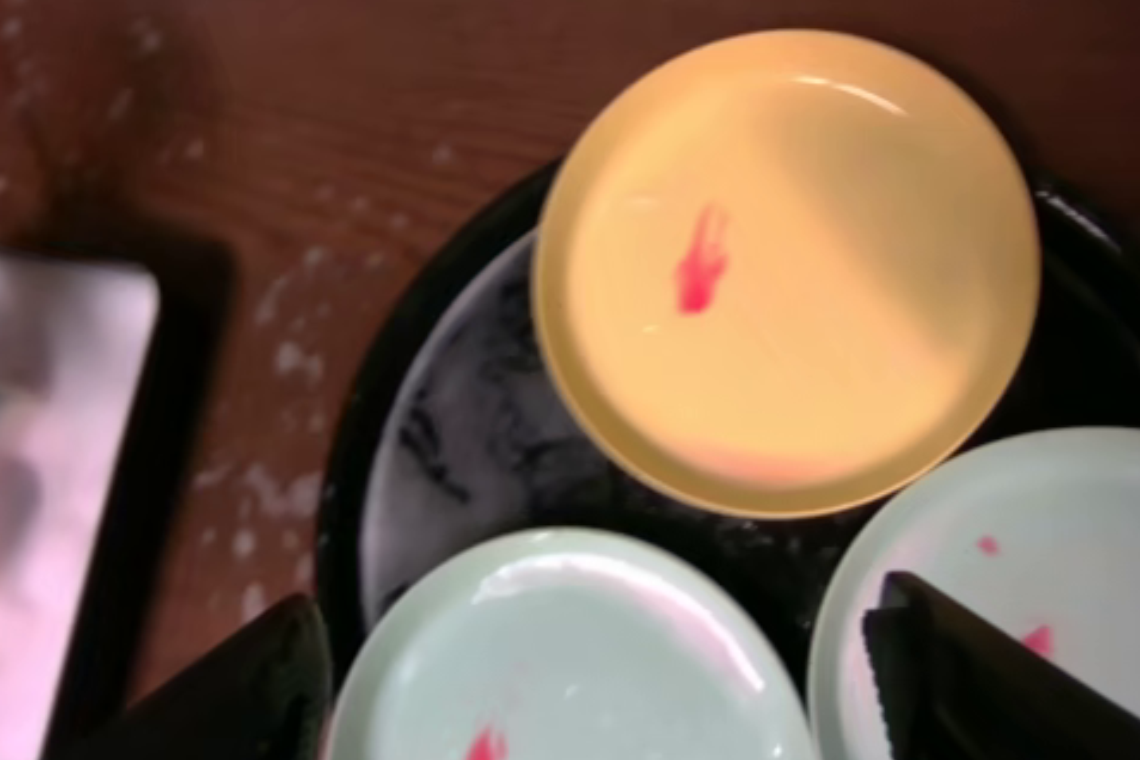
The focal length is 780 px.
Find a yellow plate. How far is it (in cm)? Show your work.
Location: (785, 273)
Edge pixels: (536, 273), (1038, 273)
Apparent size = 1038 - 536 = 502 px
Physical size ≈ 18.4 cm
Distance = focal length * physical size / apparent size = 780 * 18.4 / 502 = 28.6 cm
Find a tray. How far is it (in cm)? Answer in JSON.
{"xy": [467, 462], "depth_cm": 34.5}
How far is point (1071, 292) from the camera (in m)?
0.286
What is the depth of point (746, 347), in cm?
31.1
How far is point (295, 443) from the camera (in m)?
0.378
